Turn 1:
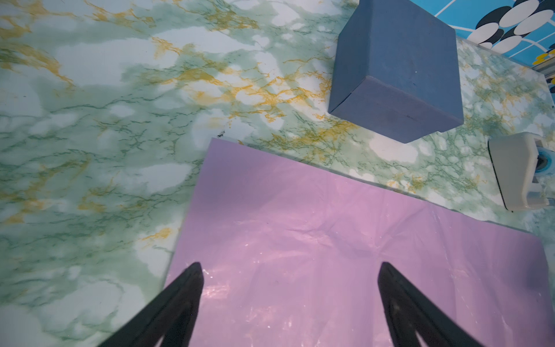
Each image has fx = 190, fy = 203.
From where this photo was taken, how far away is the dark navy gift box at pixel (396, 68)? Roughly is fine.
20 cm
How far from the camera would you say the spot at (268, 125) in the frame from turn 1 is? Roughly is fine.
22 cm
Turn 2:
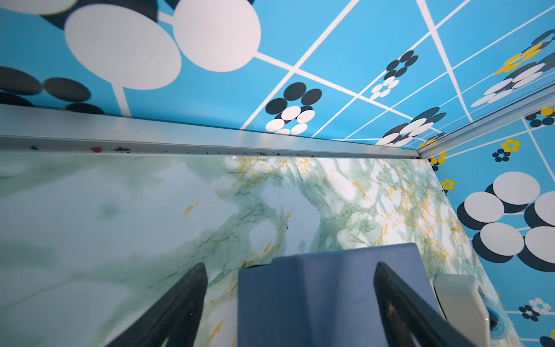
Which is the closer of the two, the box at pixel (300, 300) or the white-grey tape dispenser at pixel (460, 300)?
the box
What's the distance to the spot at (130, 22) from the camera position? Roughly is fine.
11 cm
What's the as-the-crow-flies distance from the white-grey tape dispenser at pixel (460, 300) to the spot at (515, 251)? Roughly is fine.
39 cm
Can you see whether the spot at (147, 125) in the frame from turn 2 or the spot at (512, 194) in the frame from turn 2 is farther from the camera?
the spot at (512, 194) in the frame from turn 2
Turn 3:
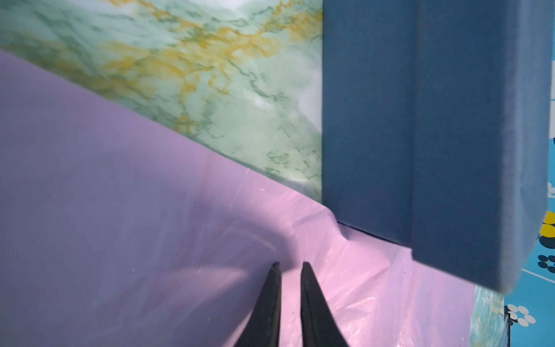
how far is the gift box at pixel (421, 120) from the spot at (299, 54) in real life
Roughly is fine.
7 cm
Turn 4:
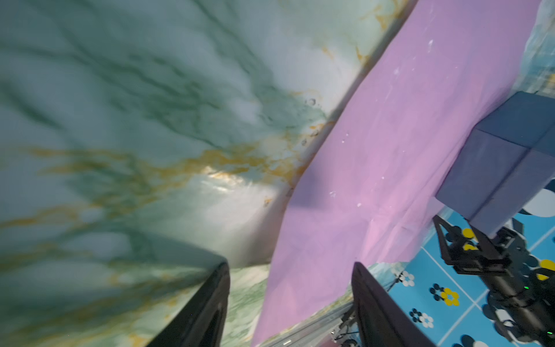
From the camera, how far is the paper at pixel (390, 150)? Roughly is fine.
13 cm
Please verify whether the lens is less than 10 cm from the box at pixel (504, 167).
no
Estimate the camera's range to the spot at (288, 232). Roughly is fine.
11 cm
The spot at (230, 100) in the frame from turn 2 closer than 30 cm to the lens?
yes
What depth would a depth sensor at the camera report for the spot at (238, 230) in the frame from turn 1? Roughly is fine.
18 cm
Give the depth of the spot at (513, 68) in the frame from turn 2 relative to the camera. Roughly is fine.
32 cm
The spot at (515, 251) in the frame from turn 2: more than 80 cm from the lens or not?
no
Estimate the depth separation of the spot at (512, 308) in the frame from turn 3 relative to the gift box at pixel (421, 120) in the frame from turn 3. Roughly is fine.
42 cm
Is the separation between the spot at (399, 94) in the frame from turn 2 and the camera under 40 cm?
yes
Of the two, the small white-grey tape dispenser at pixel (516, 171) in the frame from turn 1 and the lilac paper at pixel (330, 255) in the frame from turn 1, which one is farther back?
the small white-grey tape dispenser
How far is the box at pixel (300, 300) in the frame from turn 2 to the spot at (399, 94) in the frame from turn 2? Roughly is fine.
29 cm
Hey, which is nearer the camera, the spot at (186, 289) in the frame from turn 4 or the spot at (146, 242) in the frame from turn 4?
the spot at (146, 242) in the frame from turn 4
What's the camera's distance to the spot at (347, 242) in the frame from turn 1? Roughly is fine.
22 cm
